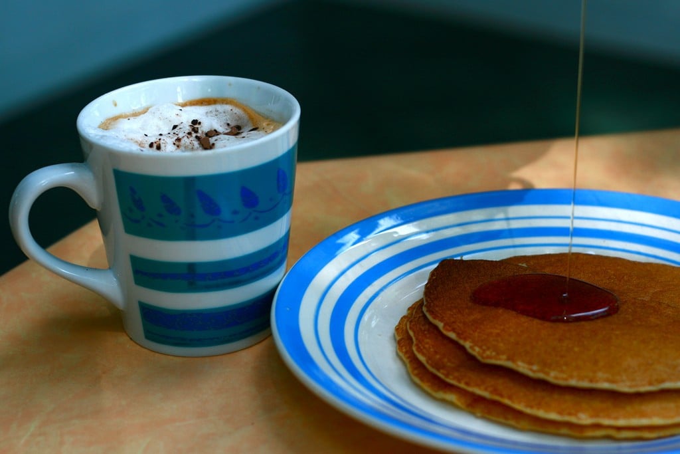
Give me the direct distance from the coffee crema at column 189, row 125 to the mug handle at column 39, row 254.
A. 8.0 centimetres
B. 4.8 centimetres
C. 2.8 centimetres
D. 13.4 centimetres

A

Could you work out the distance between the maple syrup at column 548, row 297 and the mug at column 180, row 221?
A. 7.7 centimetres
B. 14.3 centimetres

B

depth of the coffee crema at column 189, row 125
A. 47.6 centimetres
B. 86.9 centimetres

A

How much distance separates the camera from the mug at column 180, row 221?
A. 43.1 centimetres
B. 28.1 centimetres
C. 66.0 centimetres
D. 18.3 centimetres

A

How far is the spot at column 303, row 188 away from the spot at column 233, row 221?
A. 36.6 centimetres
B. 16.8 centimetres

B

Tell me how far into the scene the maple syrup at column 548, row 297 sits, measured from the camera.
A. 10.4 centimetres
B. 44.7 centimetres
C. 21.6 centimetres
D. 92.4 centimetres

B

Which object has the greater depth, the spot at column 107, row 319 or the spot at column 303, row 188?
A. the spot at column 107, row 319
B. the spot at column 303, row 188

B

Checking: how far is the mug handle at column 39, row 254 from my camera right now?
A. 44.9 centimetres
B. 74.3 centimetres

A

